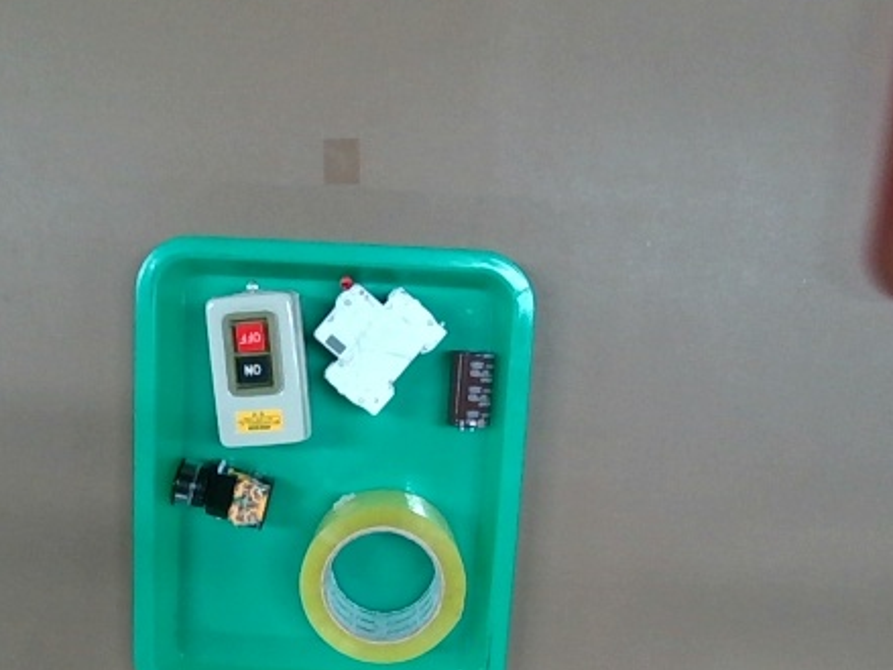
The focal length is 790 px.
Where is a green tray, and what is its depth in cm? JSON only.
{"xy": [226, 640], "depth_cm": 58.6}
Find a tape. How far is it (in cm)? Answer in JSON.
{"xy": [367, 634], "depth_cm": 53.8}
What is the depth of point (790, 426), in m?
0.546
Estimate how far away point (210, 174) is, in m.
0.529
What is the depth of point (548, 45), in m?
0.509
